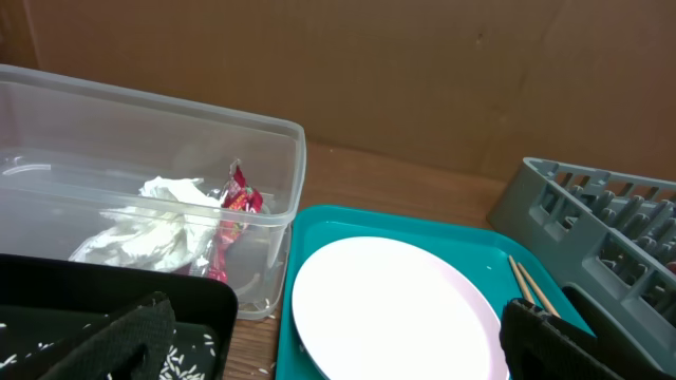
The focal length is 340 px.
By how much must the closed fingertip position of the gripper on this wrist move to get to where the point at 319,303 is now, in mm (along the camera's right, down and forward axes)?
(-16, 62, 197)

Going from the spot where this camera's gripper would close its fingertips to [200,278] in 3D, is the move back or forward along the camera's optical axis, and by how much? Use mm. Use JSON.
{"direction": "forward", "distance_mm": 147}

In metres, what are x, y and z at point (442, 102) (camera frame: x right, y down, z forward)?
(0.175, -0.150, 0.582)

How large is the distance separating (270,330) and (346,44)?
435 mm

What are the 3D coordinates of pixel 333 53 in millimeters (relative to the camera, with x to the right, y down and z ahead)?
(-9, -219, 543)

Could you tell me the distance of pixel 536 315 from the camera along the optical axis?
3.18 inches

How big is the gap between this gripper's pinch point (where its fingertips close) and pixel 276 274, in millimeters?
195

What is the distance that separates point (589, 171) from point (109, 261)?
0.605 meters

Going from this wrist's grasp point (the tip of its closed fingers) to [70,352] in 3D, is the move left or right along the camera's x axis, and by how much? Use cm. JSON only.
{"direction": "left", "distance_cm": 4.8}

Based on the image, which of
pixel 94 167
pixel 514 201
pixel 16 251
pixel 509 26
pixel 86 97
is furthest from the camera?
pixel 509 26

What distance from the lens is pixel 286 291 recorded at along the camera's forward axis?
298mm

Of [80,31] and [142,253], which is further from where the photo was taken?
[80,31]

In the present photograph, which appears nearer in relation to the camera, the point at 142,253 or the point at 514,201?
the point at 142,253

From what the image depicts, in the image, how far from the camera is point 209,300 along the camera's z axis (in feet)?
0.817

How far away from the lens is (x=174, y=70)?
1.841 feet

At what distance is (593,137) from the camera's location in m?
0.614

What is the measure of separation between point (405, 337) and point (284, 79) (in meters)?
0.437

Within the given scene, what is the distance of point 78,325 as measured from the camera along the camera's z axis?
0.238 meters

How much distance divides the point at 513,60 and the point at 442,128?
5.96 inches

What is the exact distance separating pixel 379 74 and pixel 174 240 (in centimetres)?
41.3

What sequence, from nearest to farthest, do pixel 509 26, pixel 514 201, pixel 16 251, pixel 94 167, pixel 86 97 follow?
pixel 16 251, pixel 86 97, pixel 94 167, pixel 514 201, pixel 509 26

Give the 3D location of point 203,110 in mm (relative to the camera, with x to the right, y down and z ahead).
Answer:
(-144, -86, 362)

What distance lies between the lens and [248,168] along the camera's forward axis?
40.0cm

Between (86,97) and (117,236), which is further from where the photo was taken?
(86,97)

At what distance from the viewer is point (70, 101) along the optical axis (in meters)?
0.355

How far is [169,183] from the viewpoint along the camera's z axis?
1.076 ft

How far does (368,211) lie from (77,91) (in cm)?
33.8
